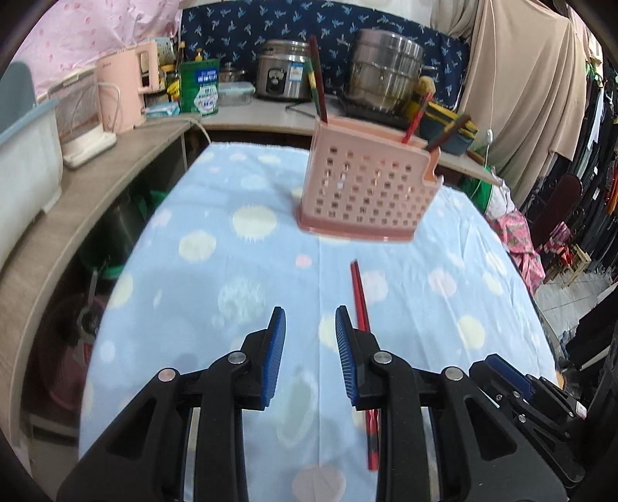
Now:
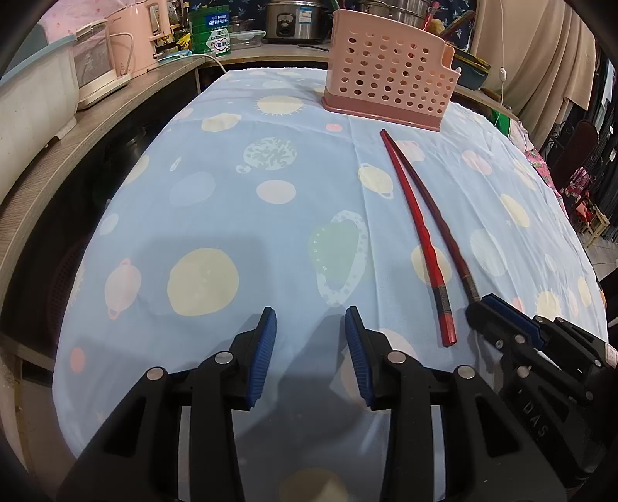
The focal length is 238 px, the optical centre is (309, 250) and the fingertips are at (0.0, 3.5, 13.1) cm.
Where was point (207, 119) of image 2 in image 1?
[184, 240]
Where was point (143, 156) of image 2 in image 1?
[127, 273]
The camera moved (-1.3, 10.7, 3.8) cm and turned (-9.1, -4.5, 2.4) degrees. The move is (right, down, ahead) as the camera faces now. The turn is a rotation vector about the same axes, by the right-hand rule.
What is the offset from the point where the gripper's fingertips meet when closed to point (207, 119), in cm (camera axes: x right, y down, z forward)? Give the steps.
In image 1: (184, 240)
Lens distortion: too large to triangulate
Estimated depth ≈ 24.0 cm
Right of the camera ≈ -12.6 cm
Down from the camera ≈ -16.0 cm
From the fingertips = (right, down, depth) − fingertips = (-12.6, -16.0, 24.0) − (0.0, 3.5, 13.1) = (-12.6, -19.5, 10.9) cm
Between the fingers? no
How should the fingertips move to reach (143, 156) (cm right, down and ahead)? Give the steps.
In image 1: (127, 273)
Lens distortion: too large to triangulate
Estimated depth ≈ 20.5 cm
Right of the camera ≈ -18.8 cm
Down from the camera ≈ -10.7 cm
From the fingertips = (right, down, depth) − fingertips = (-18.8, -10.7, 20.5) − (0.0, 3.5, 13.1) = (-18.8, -14.2, 7.4) cm
Between the fingers? no
